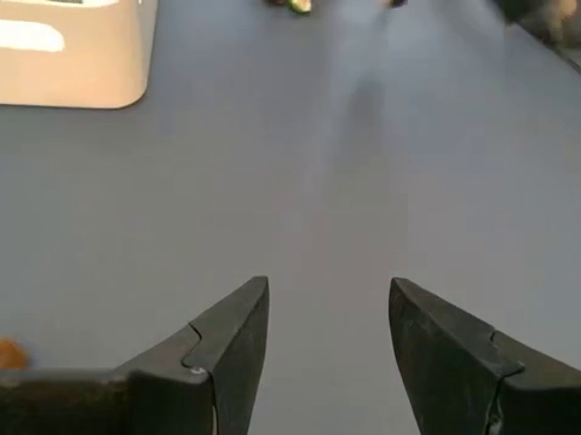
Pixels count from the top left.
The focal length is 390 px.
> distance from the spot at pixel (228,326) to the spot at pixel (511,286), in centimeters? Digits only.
24.0
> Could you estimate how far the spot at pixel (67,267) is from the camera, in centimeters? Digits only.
21.4
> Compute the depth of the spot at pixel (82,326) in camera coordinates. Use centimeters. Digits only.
20.1
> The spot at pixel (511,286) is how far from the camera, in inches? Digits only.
9.9
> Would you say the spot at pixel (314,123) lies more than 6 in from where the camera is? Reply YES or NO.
YES
